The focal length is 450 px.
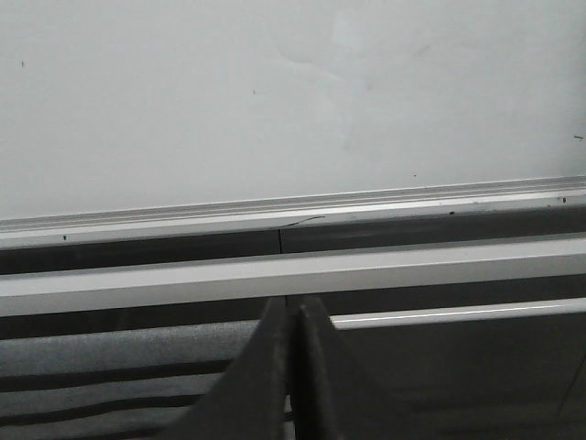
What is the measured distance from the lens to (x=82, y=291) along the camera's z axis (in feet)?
0.971

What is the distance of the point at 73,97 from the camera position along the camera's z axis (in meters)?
0.226

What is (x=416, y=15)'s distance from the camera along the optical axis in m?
0.208

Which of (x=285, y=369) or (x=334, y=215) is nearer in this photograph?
(x=285, y=369)

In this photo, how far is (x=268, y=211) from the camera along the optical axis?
0.883 ft

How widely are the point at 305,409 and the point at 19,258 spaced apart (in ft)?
0.884

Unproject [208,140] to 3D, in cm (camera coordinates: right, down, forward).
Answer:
(-4.6, -3.3, 24.2)

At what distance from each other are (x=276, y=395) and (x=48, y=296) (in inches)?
10.93

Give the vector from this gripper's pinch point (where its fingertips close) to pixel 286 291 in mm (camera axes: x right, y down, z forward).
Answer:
(-5, 27, 186)

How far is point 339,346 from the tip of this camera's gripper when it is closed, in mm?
31

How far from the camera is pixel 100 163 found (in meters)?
0.248

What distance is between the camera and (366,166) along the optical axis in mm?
253

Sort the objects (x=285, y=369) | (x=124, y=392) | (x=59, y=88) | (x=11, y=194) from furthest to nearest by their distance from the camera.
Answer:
(x=124, y=392), (x=11, y=194), (x=59, y=88), (x=285, y=369)

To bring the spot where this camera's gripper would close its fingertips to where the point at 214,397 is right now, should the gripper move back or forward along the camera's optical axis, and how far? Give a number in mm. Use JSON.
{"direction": "back", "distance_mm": 47}

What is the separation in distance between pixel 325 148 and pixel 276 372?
0.180 m

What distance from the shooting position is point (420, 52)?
21.8cm

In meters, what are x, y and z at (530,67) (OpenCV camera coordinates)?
(0.116, -0.065, 0.222)

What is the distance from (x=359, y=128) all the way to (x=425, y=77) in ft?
0.134

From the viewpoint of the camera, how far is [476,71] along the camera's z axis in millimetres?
223

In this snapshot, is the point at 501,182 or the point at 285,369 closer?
the point at 285,369

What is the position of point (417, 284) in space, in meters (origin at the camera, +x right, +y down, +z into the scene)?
(0.084, 0.056, 0.304)

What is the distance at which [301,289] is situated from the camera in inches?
11.86

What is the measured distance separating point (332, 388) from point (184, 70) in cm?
18.3

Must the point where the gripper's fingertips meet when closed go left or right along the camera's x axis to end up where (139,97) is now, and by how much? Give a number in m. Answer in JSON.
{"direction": "left", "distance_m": 0.077}

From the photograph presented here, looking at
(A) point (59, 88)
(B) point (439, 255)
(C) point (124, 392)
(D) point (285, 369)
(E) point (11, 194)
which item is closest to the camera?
(D) point (285, 369)

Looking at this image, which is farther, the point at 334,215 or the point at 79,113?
the point at 334,215

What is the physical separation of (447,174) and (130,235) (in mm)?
189
